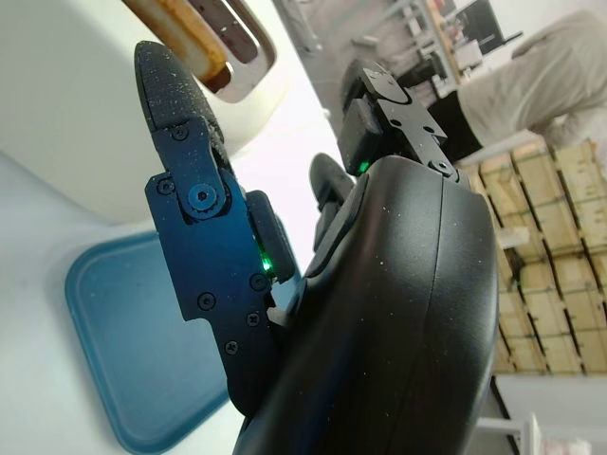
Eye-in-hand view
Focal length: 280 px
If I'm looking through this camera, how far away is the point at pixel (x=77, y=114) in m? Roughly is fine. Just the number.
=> 0.15
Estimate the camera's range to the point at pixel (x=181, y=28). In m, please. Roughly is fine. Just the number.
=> 0.13
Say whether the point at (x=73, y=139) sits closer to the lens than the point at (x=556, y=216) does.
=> Yes.
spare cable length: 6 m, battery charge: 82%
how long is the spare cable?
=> The spare cable is 6 m long.
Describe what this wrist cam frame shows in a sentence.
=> A black robotic hand with green indicator lights is over a white surface with a blue tray and a pale slotted object, with a person in light trousers in the background.
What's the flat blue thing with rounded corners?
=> It looks like a blue plastic tray.
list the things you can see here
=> Black robot hand, blue tray, pale object with a slot, white surface, a person's legs in light trousers, and stacked tan boxes or panels.
